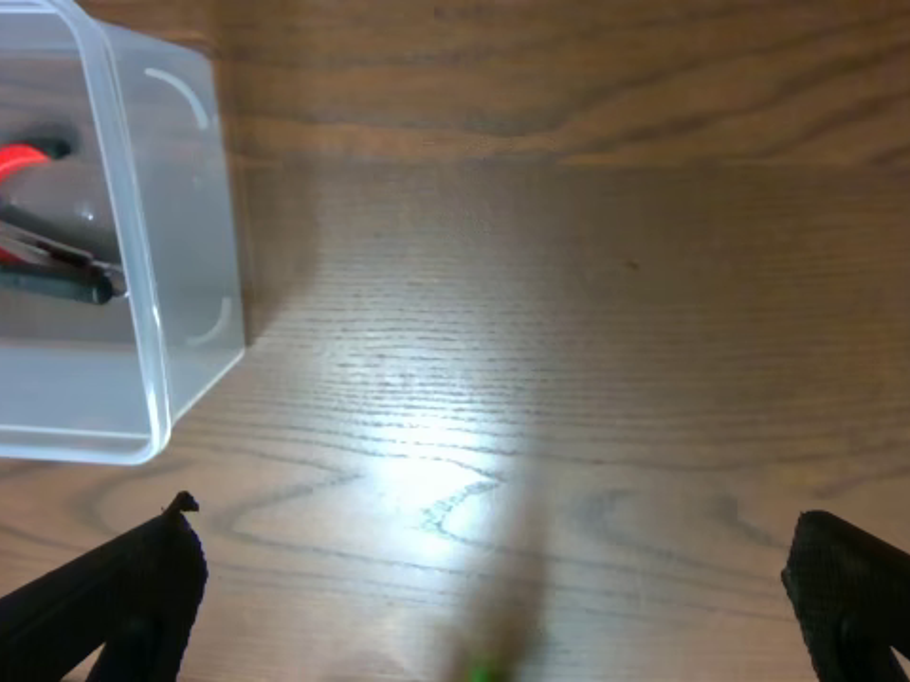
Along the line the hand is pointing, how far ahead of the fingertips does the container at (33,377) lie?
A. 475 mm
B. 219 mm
B
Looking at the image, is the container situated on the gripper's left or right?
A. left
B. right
A
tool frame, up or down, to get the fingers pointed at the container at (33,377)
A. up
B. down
B
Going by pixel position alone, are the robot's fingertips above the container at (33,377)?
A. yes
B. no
B
